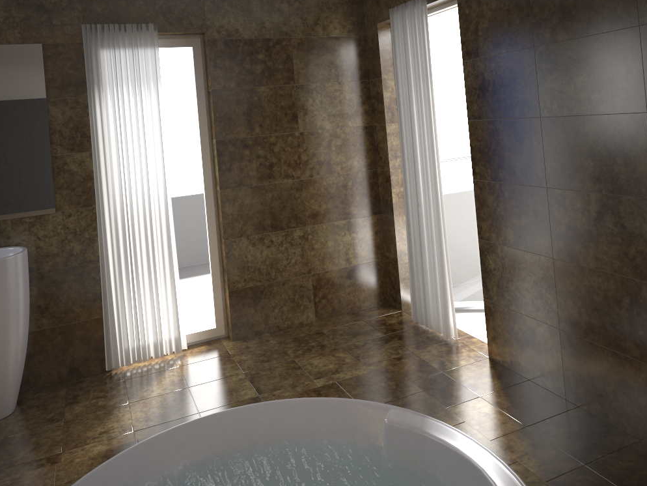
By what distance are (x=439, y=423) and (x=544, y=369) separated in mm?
904

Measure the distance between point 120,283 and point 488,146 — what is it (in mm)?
2477

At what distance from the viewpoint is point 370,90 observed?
4331 millimetres

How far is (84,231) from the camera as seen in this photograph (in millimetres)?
3714

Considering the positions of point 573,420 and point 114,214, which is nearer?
point 573,420

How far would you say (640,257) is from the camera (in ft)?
8.06

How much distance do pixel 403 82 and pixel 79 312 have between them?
261 centimetres

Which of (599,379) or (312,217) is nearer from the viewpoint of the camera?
(599,379)

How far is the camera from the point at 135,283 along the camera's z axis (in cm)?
389

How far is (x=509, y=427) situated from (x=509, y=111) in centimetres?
154

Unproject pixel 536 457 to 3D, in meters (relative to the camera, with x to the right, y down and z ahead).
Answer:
(0.91, 0.89, 2.67)

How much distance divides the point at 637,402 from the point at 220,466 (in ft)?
5.98

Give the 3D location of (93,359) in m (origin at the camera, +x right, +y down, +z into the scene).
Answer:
(-1.48, 0.72, 3.89)

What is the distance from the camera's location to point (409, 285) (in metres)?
4.51

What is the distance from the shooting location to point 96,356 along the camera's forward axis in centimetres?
389

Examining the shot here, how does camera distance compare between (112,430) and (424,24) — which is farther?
(424,24)

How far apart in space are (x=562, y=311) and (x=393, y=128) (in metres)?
1.88

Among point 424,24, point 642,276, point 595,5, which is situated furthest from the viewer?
point 424,24

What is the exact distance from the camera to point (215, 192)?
4.12m

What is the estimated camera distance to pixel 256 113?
4006 millimetres

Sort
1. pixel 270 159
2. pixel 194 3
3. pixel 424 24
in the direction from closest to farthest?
1. pixel 424 24
2. pixel 194 3
3. pixel 270 159

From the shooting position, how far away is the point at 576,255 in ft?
9.13

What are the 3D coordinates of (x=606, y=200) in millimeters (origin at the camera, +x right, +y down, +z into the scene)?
(1268, -186, 2541)
